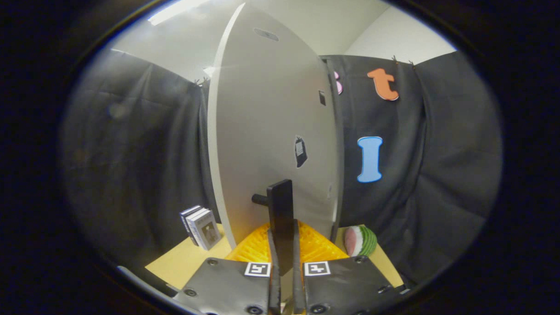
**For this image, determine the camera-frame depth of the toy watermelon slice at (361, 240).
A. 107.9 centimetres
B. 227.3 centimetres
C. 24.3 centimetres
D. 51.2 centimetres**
D

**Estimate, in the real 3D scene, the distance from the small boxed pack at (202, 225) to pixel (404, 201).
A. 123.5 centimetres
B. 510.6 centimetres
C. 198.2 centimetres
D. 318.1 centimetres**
A

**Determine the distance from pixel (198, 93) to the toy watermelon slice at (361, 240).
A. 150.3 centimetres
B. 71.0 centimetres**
A

